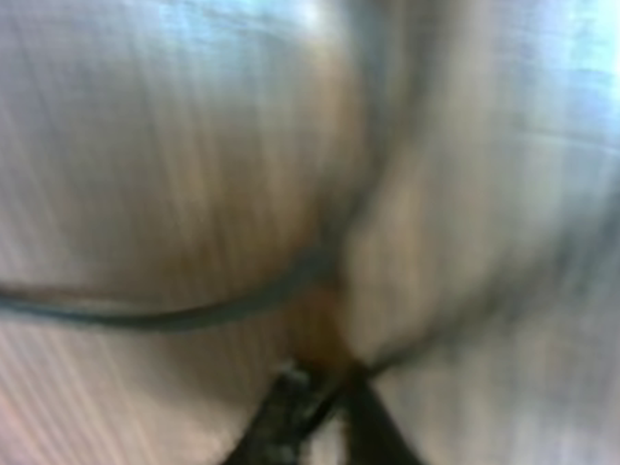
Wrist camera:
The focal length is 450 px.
From the lens, point (465, 205) is about seven centimetres away.
From the lens, point (537, 438) is about ten centimetres away.
From the lens, point (476, 196) is about seven centimetres away.
From the lens, point (173, 334) is about nine centimetres away.
From the lens, point (199, 128) is about seven centimetres away.
